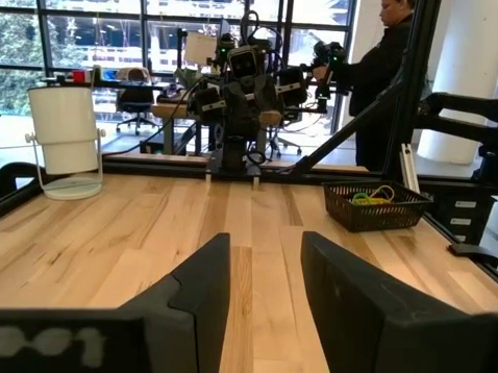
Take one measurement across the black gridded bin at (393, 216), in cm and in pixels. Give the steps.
Physical size ~ 17.3 cm
Edges: (326, 207), (430, 204)
Size in the image = sqrt((430 - 326)**2 + (207 - 204)**2) = 104 px
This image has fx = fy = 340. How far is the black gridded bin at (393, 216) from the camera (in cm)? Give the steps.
Distance from the camera = focal length * physical size / size in the image = 340 * 17.3 / 104 = 56.6 cm
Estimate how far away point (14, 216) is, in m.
0.545
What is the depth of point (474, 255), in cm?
49.2
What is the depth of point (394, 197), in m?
0.637
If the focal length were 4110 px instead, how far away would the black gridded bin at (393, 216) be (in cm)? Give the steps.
Distance from the camera = focal length * physical size / size in the image = 4110 * 17.3 / 104 = 683.7 cm
